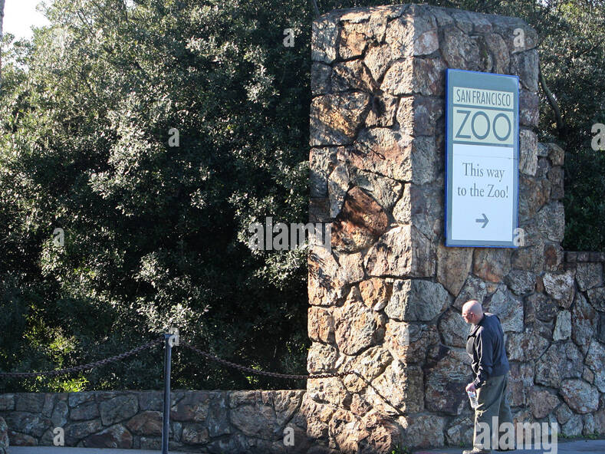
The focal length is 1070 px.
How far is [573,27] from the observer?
18695 mm

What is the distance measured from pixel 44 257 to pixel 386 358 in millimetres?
7364

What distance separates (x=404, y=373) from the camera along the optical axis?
40.3 ft

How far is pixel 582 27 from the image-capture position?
18666 millimetres

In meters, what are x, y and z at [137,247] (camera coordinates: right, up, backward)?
(-2.60, -0.32, -16.75)

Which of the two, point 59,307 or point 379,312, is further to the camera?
point 59,307

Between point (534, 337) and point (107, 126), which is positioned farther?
point (107, 126)

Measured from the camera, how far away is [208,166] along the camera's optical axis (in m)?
15.8

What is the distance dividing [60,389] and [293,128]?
5421 millimetres

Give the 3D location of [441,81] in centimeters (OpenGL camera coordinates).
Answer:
(164, 171, -1270)

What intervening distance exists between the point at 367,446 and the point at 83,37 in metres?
8.88

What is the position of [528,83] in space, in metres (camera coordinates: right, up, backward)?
(2.83, 1.80, -13.48)

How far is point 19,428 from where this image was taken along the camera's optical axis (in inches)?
547

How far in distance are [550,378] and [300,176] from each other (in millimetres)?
4359

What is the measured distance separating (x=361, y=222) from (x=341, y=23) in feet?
8.13

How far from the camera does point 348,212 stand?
1303cm

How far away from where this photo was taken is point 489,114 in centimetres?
1303

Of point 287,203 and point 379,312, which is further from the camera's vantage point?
point 287,203

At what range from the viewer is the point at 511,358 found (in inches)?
522

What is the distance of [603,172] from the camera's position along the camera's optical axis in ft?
56.1

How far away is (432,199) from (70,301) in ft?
21.9
